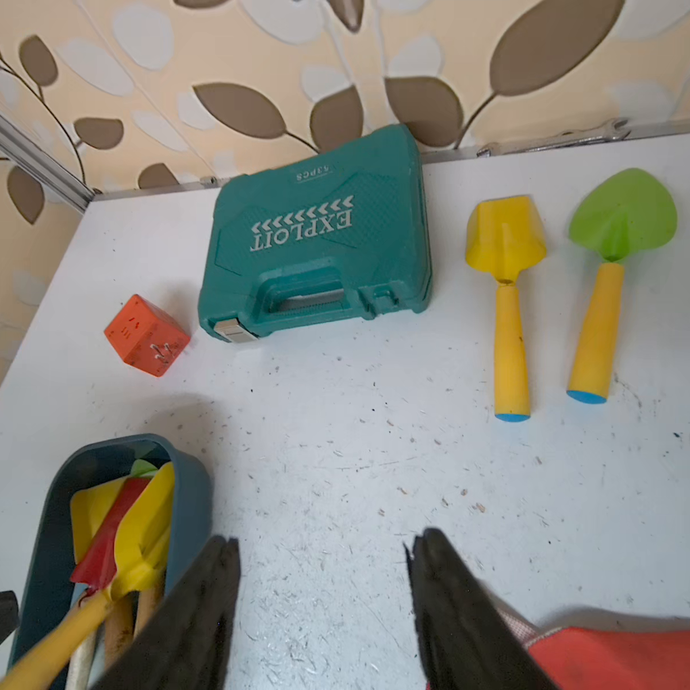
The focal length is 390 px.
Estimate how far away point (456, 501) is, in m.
0.302
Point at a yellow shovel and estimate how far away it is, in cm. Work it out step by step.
Pixel: (504, 223)
Endpoints: (497, 199), (530, 408)
Size in the image = sqrt((530 - 497)^2 + (408 - 199)^2) = 212 px
True size ≈ 18.5 cm
Distance = focal length * true size / size in the image = 390 * 18.5 / 212 = 34.0 cm
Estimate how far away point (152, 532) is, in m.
0.340
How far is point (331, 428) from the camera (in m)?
0.363
